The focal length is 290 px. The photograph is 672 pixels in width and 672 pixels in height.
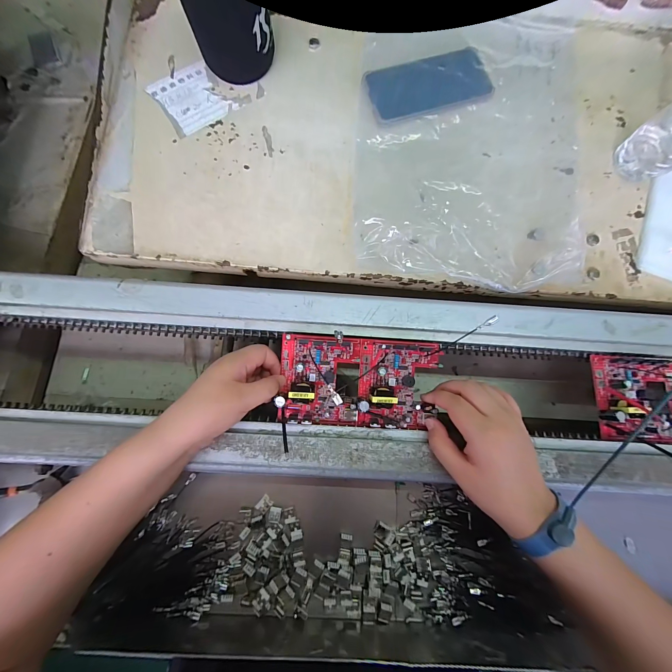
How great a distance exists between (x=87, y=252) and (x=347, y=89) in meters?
0.376

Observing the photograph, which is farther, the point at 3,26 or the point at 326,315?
the point at 3,26

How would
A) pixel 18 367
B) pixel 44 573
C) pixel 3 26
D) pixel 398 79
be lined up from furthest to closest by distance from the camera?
pixel 3 26 > pixel 18 367 > pixel 398 79 > pixel 44 573

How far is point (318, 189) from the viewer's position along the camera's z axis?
0.367 m

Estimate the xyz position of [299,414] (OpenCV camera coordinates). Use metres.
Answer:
(-0.040, 0.084, 0.315)

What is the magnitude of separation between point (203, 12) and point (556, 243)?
0.479 meters

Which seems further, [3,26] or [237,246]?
[3,26]

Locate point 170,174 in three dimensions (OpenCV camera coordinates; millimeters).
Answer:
(-200, -195, 354)

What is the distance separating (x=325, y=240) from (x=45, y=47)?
681 mm

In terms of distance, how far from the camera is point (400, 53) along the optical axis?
387mm

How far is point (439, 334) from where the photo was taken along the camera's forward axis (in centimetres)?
33.4

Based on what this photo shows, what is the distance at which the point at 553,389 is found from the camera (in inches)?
17.10

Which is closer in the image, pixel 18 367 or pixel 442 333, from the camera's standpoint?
pixel 442 333

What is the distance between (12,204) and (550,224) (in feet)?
2.659

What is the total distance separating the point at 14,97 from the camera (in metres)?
0.508

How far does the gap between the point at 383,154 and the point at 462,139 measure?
0.357 ft

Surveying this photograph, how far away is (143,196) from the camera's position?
351mm

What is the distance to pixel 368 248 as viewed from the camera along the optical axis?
34.9 cm

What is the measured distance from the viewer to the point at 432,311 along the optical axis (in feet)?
1.104

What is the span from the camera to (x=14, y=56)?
1.739 feet

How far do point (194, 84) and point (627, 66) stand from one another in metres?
0.591

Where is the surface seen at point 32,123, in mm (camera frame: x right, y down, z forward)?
(-515, -360, 498)

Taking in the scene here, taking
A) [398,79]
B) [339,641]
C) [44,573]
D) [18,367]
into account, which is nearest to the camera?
[44,573]
